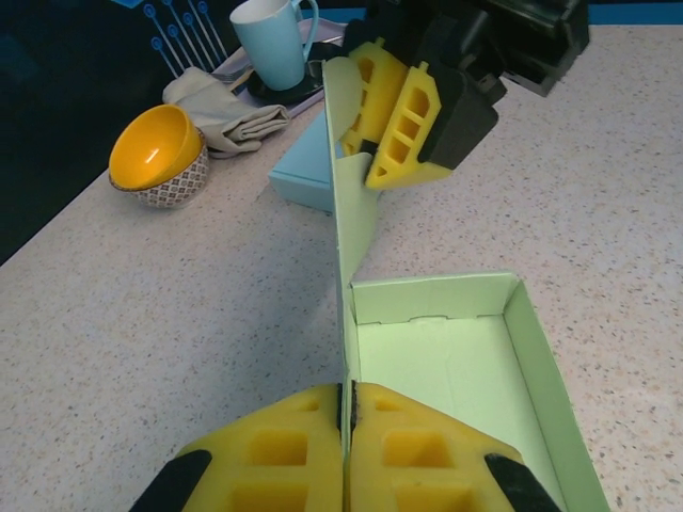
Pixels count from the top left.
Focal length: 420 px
(1) From the wrist camera view, how far is the light blue block @ (301,179) from the fingertips (centimeters)? Just the number.
Solution: 34.3
